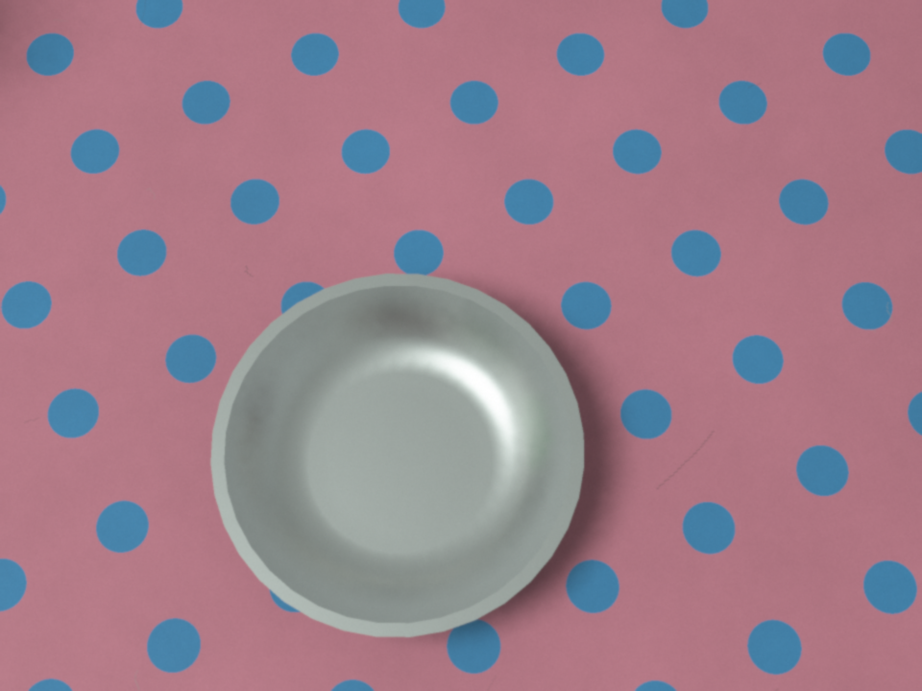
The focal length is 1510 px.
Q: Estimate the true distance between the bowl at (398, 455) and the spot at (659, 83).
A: Between the bowl at (398, 455) and the spot at (659, 83), the distance is 12 cm.
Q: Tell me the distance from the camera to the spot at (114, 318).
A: Along the camera's viewing axis, the spot at (114, 318) is 37 cm out.
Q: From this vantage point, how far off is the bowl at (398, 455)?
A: The camera sees the bowl at (398, 455) at a depth of 35 cm.
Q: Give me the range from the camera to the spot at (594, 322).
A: Along the camera's viewing axis, the spot at (594, 322) is 37 cm out.
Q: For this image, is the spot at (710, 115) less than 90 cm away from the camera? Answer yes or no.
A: yes
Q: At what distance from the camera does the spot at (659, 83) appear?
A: Looking through the camera, the spot at (659, 83) is about 39 cm away.
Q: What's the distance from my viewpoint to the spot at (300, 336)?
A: The camera is separated from the spot at (300, 336) by 35 cm.
